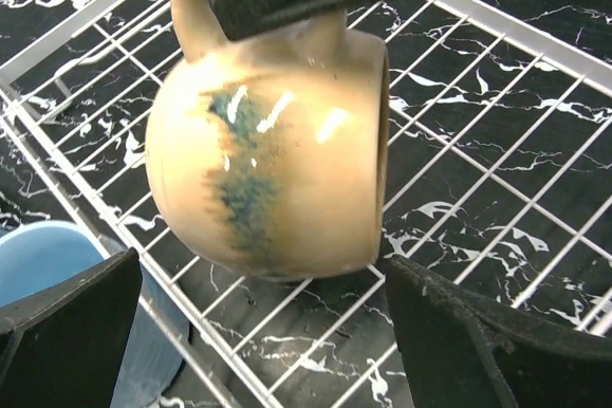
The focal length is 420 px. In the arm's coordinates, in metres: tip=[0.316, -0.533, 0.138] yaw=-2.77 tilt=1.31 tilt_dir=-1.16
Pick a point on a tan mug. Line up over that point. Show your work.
Tan mug: at (267, 126)
Where the gripper would land: (261, 265)
Error right in the image ≈ 0.009 m
Error up in the image ≈ 0.025 m
Image right, in the arm's axes = (cos(yaw), sin(yaw)) = (cos(-2.77), sin(-2.77)) = (-0.932, -0.363)
Image up, in the arm's axes = (-sin(yaw), cos(yaw)) = (0.363, -0.932)
Move = error right · image right + error up · image up = 0.009 · (-0.932, -0.363) + 0.025 · (0.363, -0.932) = (0.001, -0.027) m
Target = tip + move = (0.316, -0.533) + (0.001, -0.027) = (0.317, -0.560) m
Distance to move = √(0.001² + (-0.027)²) = 0.027 m
Lined up before the move (within 0.02 m)? 0.027 ≥ 0.02, so no
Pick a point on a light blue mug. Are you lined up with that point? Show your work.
Light blue mug: at (21, 262)
Where the gripper would land: (261, 265)
Error right in the image ≈ -0.139 m
Error up in the image ≈ 0.022 m
Image right, in the arm's axes = (cos(yaw), sin(yaw)) = (cos(-2.77), sin(-2.77)) = (-0.932, -0.363)
Image up, in the arm's axes = (-sin(yaw), cos(yaw)) = (0.363, -0.932)
Move = error right · image right + error up · image up = -0.139 · (-0.932, -0.363) + 0.022 · (0.363, -0.932) = (0.138, 0.030) m
Target = tip + move = (0.316, -0.533) + (0.138, 0.030) = (0.454, -0.503) m
Distance to move = √(0.138² + 0.030²) = 0.141 m
Lined up (within 0.02 m)? 0.141 ≥ 0.02, so no
